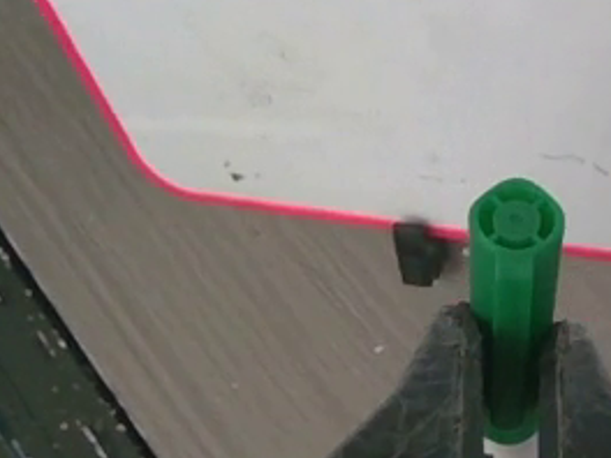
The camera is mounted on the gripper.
(1) Depth reading at point 15,38?
Solution: 563 millimeters
(2) Is point 223,257 nearer the camera than point 598,47 is?
Solution: No
(3) Distance, point 15,38 to point 121,412?
Solution: 201 millimeters
